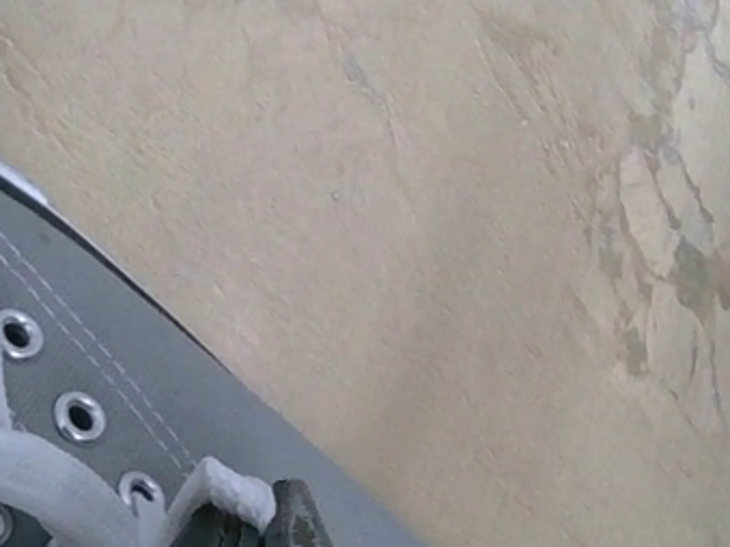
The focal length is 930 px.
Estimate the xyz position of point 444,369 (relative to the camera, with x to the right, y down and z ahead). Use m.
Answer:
(0.021, 0.027, 0.255)

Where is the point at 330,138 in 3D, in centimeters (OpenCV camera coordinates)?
(-1.0, -3.5, 24.7)

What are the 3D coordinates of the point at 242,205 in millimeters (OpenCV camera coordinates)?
(-30, -16, 226)

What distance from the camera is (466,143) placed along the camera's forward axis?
278mm

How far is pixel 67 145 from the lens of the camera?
0.660 feet

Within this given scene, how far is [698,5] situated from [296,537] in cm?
32.3

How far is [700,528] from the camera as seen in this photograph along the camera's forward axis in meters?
0.311

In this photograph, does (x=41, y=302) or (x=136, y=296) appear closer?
(x=41, y=302)

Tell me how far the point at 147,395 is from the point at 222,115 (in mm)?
92

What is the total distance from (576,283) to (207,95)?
13.4cm

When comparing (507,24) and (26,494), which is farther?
(507,24)

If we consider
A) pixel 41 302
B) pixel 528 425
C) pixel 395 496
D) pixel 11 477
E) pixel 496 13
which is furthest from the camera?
pixel 496 13

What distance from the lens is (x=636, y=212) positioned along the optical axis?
0.322 m

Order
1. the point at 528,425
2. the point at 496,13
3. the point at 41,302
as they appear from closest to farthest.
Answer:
the point at 41,302 < the point at 528,425 < the point at 496,13

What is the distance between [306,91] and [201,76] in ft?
0.102

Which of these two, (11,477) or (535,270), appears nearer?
(11,477)

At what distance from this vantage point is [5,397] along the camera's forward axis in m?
0.135

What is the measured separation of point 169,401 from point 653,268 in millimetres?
211

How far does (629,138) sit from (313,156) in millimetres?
136

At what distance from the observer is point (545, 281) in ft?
0.943

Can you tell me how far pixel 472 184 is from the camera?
276mm

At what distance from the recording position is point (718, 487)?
32.1cm

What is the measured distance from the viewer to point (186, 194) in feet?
0.712
